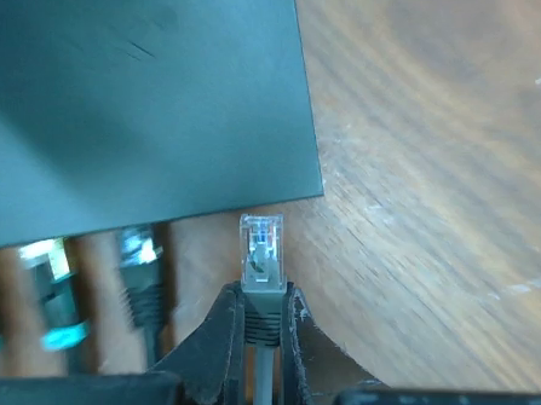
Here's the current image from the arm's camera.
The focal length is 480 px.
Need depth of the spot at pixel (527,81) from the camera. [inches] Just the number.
6.1
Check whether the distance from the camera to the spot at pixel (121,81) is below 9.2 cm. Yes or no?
no
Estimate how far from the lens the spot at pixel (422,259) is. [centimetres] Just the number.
15.7
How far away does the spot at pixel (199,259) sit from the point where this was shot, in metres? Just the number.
0.157
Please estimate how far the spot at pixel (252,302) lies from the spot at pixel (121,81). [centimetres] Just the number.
7.0
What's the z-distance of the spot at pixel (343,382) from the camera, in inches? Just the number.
3.1
